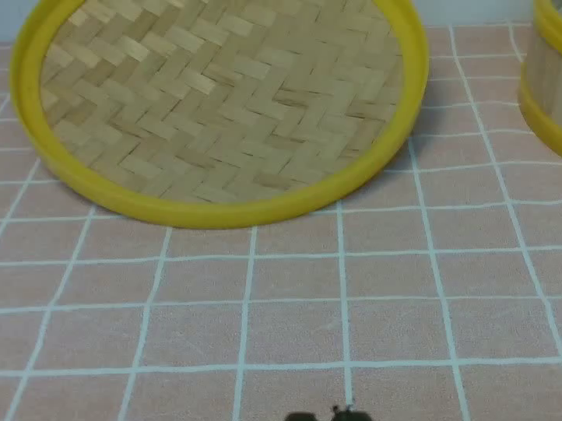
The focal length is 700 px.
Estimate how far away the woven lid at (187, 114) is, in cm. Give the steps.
Physical span: about 24.1 cm
Edge pixels: (17, 114), (417, 114)
Apparent span = 417 - 17 = 400 px
Distance from the camera = focal length * physical span / apparent span = 700 * 24.1 / 400 = 42.2 cm
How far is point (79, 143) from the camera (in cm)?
42.5
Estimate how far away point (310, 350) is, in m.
0.32
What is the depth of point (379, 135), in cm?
42.8
